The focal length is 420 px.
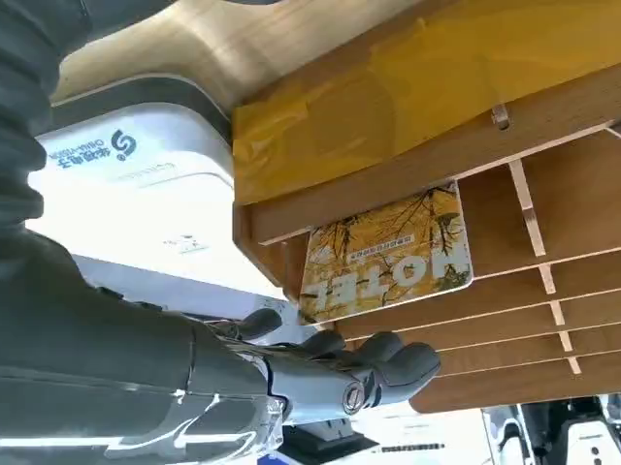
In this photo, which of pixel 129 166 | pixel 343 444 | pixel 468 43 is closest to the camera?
pixel 468 43

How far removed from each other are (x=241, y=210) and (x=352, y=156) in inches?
1.95

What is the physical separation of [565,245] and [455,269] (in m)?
0.07

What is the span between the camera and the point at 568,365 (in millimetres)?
217

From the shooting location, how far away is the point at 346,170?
151mm

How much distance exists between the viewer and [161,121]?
0.532 ft

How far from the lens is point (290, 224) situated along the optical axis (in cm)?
15.9

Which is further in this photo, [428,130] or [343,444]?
[343,444]

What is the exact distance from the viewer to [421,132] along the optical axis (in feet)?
0.45

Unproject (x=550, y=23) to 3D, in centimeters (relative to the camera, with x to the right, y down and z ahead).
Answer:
(7.2, -6.3, 12.2)

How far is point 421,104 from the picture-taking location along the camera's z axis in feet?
0.46

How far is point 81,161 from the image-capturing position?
17.3cm

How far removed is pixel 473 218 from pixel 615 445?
2.10m

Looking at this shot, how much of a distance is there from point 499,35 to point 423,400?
208mm

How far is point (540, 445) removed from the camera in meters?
1.77

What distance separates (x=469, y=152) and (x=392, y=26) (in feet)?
0.20

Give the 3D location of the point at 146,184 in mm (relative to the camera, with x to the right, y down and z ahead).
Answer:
(-73, -21, 190)

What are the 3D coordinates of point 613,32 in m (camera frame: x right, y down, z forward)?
(0.085, -0.056, 0.113)

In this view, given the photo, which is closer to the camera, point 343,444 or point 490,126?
point 490,126

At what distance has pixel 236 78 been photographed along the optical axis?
17.8cm

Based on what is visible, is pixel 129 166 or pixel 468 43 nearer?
pixel 468 43

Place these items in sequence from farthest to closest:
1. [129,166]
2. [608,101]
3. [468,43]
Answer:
[129,166], [468,43], [608,101]

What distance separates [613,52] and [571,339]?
14.1 cm
